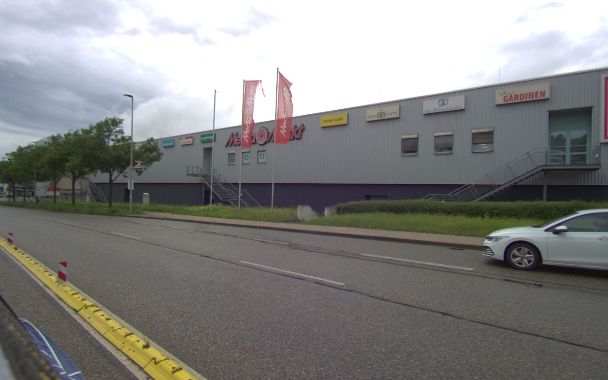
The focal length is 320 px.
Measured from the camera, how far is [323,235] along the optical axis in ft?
47.5

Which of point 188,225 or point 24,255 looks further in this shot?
point 188,225

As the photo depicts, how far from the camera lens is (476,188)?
21.1 meters

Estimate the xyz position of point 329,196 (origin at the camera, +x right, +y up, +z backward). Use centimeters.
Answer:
(296, -72, -3113)

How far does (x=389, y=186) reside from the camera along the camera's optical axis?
27443 mm

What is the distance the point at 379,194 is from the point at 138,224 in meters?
19.1

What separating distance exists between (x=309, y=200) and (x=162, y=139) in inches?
1189

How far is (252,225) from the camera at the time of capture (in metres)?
17.7

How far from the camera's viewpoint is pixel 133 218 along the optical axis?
2503cm

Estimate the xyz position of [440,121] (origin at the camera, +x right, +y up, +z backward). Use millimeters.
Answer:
(11065, 5122, -24804)

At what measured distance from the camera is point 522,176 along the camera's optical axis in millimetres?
21542

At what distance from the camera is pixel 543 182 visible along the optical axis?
68.1ft

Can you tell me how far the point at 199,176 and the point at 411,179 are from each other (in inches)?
1021

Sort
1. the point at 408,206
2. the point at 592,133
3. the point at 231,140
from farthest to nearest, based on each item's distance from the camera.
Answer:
the point at 231,140
the point at 592,133
the point at 408,206

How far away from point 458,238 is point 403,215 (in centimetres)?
503

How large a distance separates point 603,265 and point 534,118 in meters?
18.6

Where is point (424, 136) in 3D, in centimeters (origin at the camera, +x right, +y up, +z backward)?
(1010, 410, -2554)

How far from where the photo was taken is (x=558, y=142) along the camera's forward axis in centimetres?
2124

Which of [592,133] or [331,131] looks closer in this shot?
[592,133]

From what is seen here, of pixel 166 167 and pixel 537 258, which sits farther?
pixel 166 167

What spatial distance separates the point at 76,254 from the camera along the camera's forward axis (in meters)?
8.31

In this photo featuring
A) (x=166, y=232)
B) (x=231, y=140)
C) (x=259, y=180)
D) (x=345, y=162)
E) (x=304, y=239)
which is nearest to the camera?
(x=304, y=239)

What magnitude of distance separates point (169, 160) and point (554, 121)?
1823 inches
